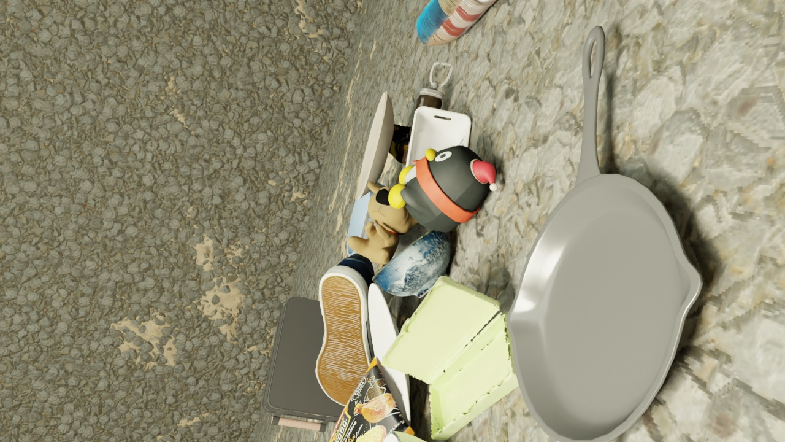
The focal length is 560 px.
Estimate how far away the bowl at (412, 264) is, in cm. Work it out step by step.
Edges: (446, 233), (387, 293)
Actual span ≈ 10.9 cm
Apparent span = √((446 - 387)² + (293 - 233)²) = 84 px
Depth = focal length · actual span / apparent span = 560 · 10.9 / 84 = 72.7 cm
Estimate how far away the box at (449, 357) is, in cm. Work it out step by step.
Edges: (398, 371), (495, 299)
Actual span ≈ 12.6 cm
Apparent span = √((495 - 398)² + (371 - 299)²) = 121 px
Depth = focal length · actual span / apparent span = 560 · 12.6 / 121 = 58.3 cm
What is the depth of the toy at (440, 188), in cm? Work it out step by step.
Edges: (469, 148), (417, 223)
Actual span ≈ 10.9 cm
Apparent span = √((469 - 417)² + (223 - 148)²) = 91 px
Depth = focal length · actual span / apparent span = 560 · 10.9 / 91 = 67.1 cm
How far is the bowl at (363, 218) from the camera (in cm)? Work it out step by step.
Edges: (366, 193), (354, 254)
Actual span ≈ 11.8 cm
Apparent span = √((366 - 354)² + (254 - 193)²) = 62 px
Depth = focal length · actual span / apparent span = 560 · 11.8 / 62 = 106.6 cm
